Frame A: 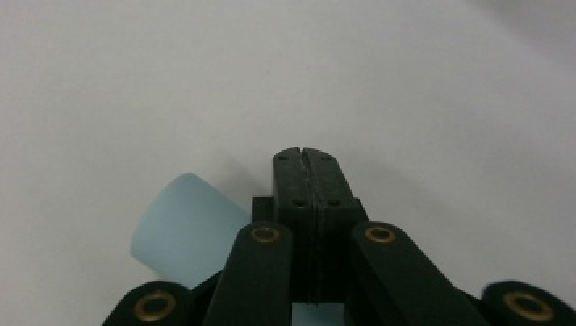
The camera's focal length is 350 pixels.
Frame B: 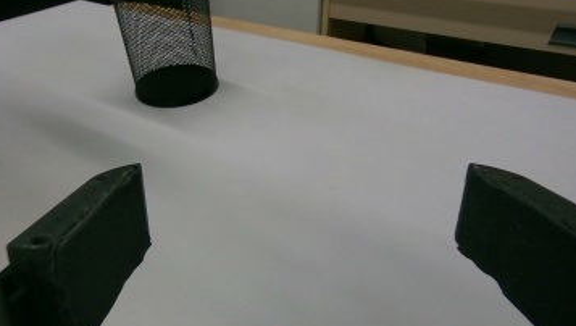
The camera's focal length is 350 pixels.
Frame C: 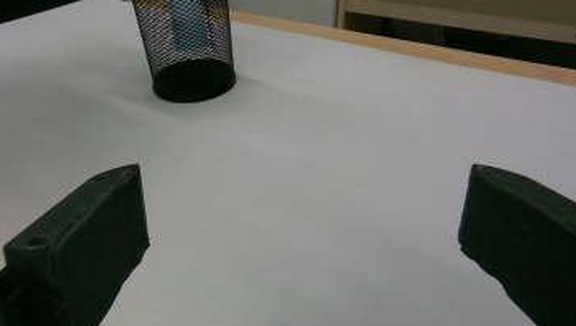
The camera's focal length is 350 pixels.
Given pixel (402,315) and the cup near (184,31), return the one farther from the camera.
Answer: cup near (184,31)
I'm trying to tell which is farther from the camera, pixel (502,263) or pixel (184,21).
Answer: pixel (184,21)
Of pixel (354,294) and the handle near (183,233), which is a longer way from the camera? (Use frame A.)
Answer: handle near (183,233)
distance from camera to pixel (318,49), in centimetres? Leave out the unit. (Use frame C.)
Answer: 41.2
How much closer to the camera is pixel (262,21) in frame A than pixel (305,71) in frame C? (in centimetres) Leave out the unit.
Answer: 21.8
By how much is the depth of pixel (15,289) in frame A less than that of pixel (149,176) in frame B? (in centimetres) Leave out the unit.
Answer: 13.0
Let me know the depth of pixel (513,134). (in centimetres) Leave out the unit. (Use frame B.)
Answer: 29.7
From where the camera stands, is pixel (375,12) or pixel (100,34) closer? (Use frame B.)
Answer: pixel (100,34)
